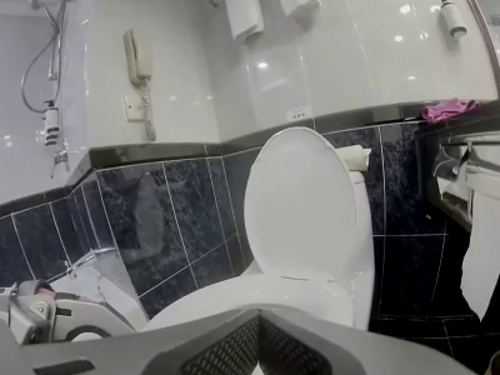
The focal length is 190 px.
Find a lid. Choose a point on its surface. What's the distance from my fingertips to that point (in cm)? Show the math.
Where the fingertips would meet: pixel (249, 304), depth: about 10.7 cm
Lid: pixel (300, 214), depth: about 53.7 cm
Ahead = object depth - fingertip depth = 53.7 - 10.7 = 43.0 cm
Right of the fingertips: about 11.9 cm
Down from the fingertips: about -5.5 cm
Straight-line distance = sqrt(ahead^2 + right^2 + down^2) = sqrt(43.0^2 + 11.9^2 + (-5.5)^2) = 45.0 cm
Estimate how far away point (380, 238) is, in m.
0.655
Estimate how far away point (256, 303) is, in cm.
49.1
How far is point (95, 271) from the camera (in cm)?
76.8
